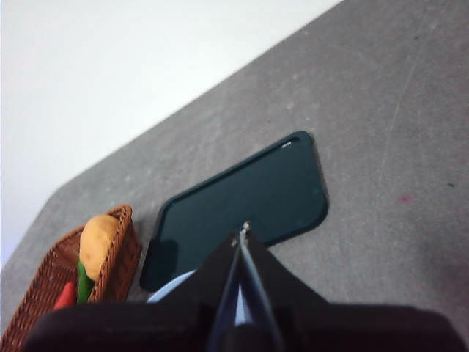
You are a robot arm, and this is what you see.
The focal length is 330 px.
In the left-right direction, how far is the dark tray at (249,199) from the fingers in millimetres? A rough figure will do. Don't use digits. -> eleven millimetres right
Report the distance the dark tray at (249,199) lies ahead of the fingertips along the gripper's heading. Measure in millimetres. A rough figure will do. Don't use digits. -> two hundred seventy-two millimetres
